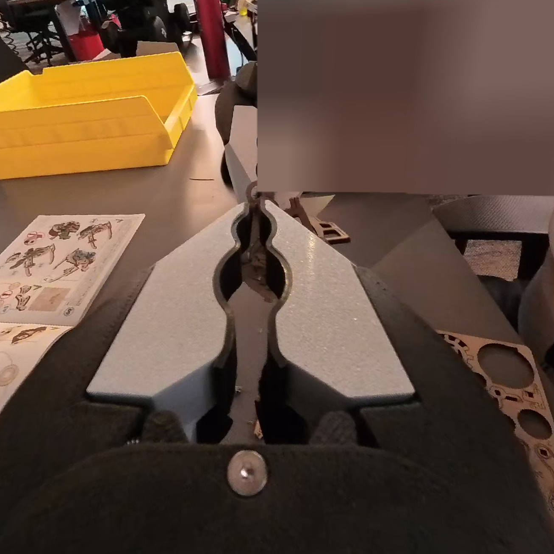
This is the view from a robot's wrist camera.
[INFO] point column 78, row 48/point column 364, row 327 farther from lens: Point column 78, row 48
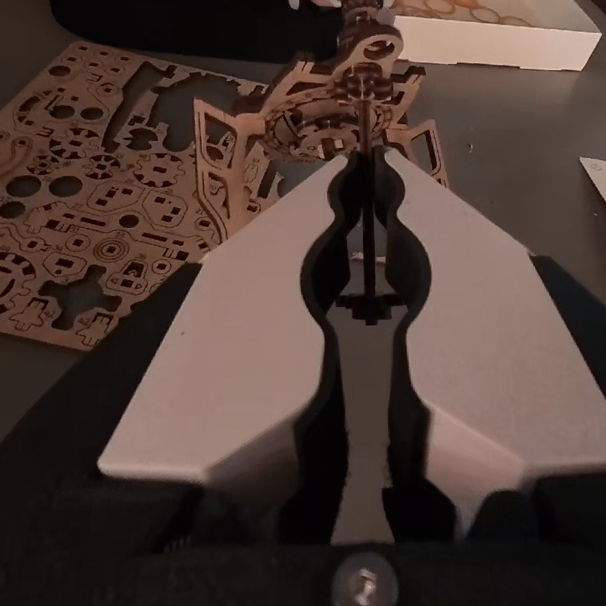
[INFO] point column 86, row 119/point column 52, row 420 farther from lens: Point column 86, row 119
